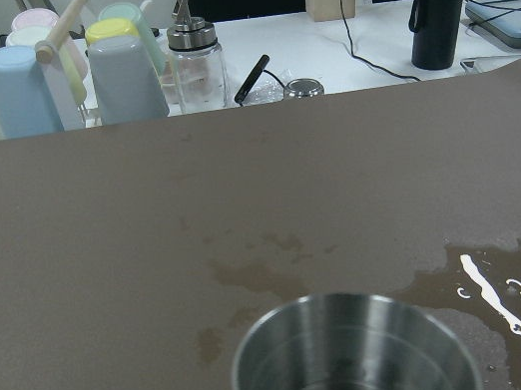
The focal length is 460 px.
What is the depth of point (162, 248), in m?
0.31
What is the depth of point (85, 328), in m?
0.26
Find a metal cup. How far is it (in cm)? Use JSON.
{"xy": [343, 375], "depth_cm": 20.1}
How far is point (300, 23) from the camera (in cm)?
101.8
